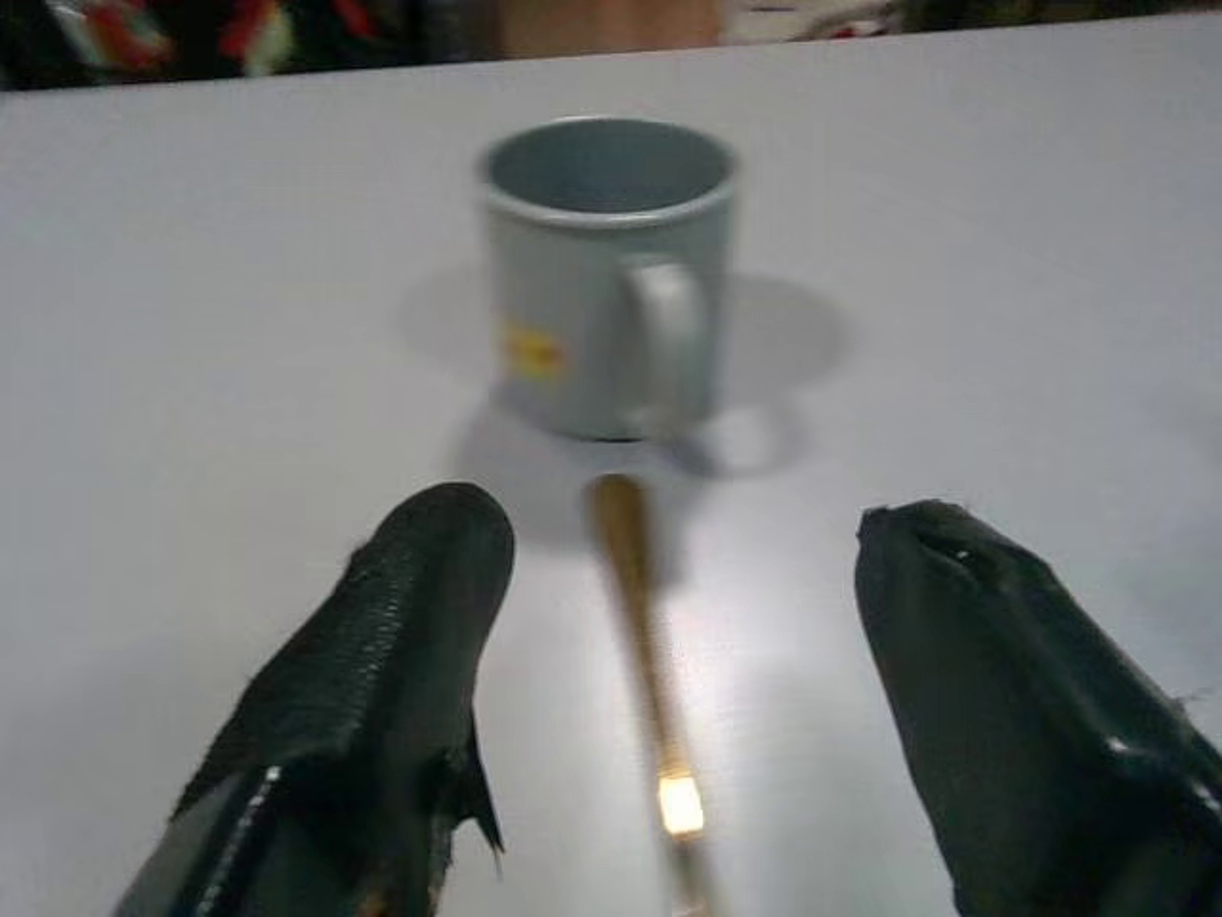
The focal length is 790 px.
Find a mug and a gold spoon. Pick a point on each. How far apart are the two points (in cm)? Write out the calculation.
Mug: at (610, 266), depth: about 20.5 cm
Gold spoon: at (642, 648), depth: about 20.1 cm
Difference in the image plane: about 9.9 cm
Depth difference = 20.5 - 20.1 = 0.4 cm
Straight-line distance = sqrt(difference in the image plane^2 + depth difference^2) = sqrt(9.9^2 + 0.4^2) = 9.9 cm
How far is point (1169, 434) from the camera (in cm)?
25.9
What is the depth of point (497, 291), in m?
0.241
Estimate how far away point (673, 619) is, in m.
0.208
